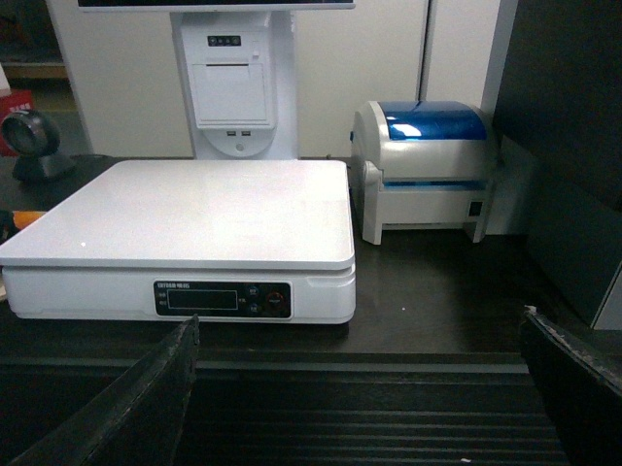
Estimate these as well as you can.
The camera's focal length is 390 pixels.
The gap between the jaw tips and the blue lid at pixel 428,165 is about 43.4 cm.
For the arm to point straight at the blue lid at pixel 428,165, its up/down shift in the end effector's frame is 9.6 cm down.
